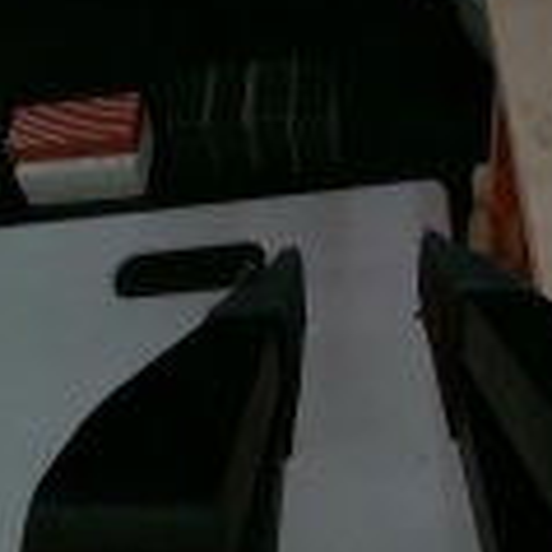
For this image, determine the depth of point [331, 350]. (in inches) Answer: From where the picture was taken, point [331, 350] is about 12.6 in away.
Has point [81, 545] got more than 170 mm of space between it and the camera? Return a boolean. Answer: False
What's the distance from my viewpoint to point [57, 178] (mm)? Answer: Measured from the camera, point [57, 178] is 385 mm away.
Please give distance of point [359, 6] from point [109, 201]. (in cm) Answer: The Euclidean distance from point [359, 6] to point [109, 201] measures 16.4 cm.
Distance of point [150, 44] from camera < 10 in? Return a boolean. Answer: False
